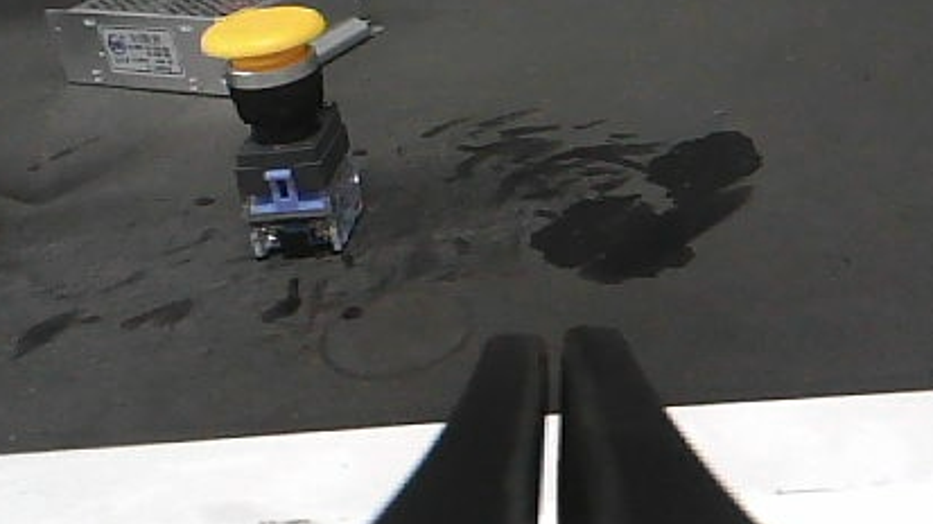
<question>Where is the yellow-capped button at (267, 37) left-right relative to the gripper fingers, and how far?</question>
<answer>8 cm to the left</answer>
